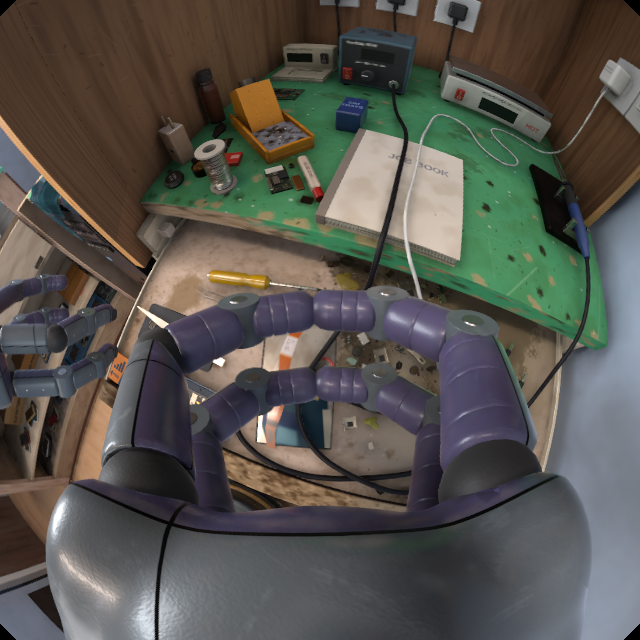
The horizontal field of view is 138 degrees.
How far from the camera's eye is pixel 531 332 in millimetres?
256

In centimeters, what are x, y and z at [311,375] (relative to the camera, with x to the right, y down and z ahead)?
(-0.4, 2.9, 13.7)

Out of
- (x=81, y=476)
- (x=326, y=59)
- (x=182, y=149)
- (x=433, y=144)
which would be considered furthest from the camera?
(x=81, y=476)

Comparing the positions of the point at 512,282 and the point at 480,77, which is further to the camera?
the point at 480,77

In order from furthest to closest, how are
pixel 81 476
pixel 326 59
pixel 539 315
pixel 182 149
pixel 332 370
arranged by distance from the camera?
pixel 81 476
pixel 326 59
pixel 182 149
pixel 539 315
pixel 332 370

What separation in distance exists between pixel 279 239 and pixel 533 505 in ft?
1.013

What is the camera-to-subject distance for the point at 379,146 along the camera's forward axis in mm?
238

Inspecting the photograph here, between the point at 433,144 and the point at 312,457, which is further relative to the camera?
the point at 433,144

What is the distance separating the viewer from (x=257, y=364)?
252mm

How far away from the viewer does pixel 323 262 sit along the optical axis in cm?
28.5

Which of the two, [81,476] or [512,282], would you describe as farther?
[81,476]

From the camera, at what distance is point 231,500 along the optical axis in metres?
0.078

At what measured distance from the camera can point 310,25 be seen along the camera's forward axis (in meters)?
0.334

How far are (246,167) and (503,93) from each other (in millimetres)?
434

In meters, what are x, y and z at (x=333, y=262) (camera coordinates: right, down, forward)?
(0.015, -0.063, 0.285)

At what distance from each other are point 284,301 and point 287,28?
61.0 centimetres

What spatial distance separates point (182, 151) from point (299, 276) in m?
0.208

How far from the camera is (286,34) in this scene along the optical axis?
1.014 ft

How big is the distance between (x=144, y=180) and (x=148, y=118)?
76mm

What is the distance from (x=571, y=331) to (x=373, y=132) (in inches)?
12.26

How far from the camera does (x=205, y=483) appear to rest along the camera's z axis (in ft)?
0.248

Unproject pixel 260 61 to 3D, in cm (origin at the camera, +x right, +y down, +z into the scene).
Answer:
(-10.5, -45.8, 30.3)

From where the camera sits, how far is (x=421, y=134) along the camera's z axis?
10.50 inches
